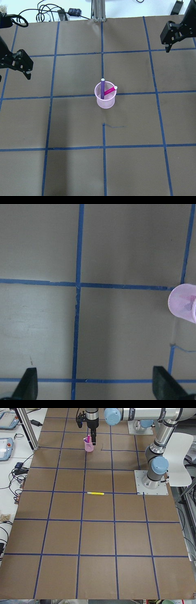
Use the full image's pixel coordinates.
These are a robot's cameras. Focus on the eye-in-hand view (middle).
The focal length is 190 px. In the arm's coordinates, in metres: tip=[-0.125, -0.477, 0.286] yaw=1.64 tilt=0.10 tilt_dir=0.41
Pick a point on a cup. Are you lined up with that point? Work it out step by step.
Cup: at (187, 304)
Spot straight below the gripper: (80, 302)
Gap right in the picture ≈ 0.218 m
Gap up in the picture ≈ 0.006 m
Picture right, in the arm's axes = (cos(yaw), sin(yaw)) = (cos(1.64), sin(1.64)) = (-0.069, 0.998)
Picture up, in the arm's axes = (-sin(yaw), cos(yaw)) = (-0.998, -0.069)
Move = gap right * picture right + gap up * picture up = 0.218 * (-0.069, 0.998) + 0.006 * (-0.998, -0.069) = (-0.021, 0.217) m
New position = tip + move = (-0.125, -0.477) + (-0.021, 0.217) = (-0.146, -0.260) m
Length of the move = sqrt((-0.021)^2 + 0.217^2) = 0.218 m
Lined up (within 0.02 m)? 0.218 >= 0.02, so no
